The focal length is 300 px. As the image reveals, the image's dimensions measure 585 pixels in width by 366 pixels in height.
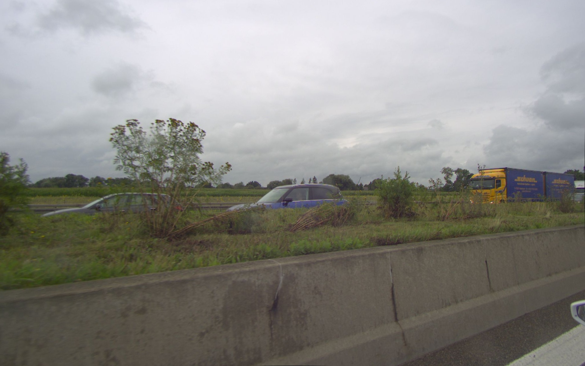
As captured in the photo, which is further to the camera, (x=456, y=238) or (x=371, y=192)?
(x=371, y=192)

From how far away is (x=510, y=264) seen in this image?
3780 millimetres

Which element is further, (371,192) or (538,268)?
(371,192)

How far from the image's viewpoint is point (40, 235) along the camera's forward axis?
3193 millimetres

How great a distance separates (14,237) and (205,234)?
71.1 inches

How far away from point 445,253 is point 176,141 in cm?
329

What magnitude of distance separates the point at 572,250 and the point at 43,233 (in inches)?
293

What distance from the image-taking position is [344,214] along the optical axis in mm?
4933

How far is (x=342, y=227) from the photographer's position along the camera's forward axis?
4.30m

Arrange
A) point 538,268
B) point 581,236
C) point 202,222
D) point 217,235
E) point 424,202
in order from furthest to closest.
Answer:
point 424,202 → point 581,236 → point 538,268 → point 202,222 → point 217,235

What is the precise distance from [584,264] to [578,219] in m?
1.07

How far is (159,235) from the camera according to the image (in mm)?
3334

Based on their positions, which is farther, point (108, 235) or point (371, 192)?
point (371, 192)

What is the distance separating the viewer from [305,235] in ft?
10.6

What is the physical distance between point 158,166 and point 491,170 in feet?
108

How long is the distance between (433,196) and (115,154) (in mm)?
5858

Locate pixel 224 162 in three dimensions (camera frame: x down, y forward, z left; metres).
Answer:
(-0.29, 4.01, 0.94)

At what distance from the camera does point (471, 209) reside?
7084 millimetres

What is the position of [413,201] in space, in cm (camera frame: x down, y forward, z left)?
(30, 568, -226)

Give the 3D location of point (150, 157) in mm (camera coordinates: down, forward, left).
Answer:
(-311, 3555, 1711)

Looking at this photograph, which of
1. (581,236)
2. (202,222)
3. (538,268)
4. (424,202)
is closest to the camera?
(202,222)

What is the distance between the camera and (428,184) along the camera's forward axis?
21.5 ft

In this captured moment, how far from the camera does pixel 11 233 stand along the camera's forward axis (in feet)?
10.8
